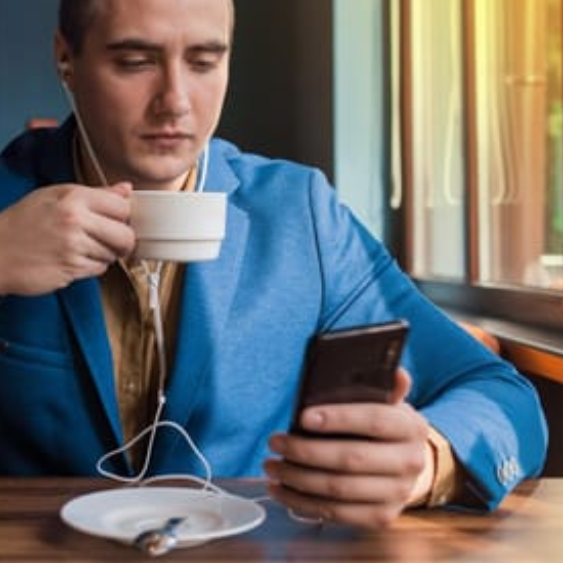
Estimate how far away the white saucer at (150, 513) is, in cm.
88.7
